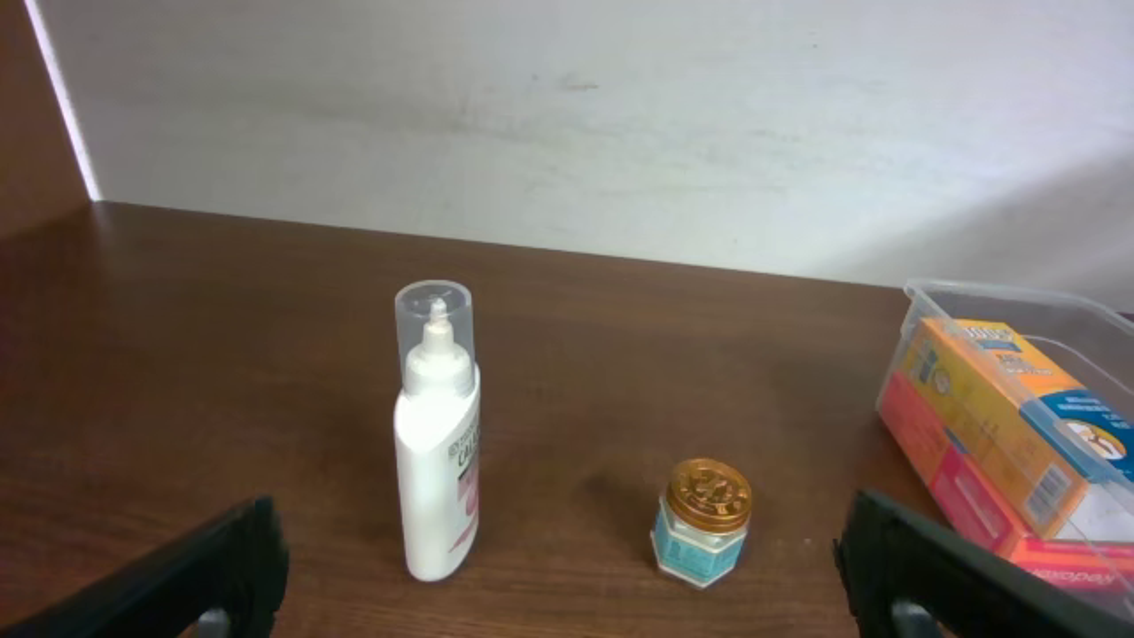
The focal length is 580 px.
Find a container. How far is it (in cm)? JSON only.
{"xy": [1033, 497], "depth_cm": 28.3}
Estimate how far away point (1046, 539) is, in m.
0.280
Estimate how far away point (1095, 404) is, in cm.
29.8
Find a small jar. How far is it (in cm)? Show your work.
Location: (699, 532)
Endpoints: (680, 576), (723, 465)
Apparent span = sqrt((723 - 680)^2 + (576 - 465)^2) = 119 px
Actual span: about 5.8 cm
Distance from the camera = focal length * actual span / apparent span = 580 * 5.8 / 119 = 28.3 cm
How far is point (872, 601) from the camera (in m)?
0.086
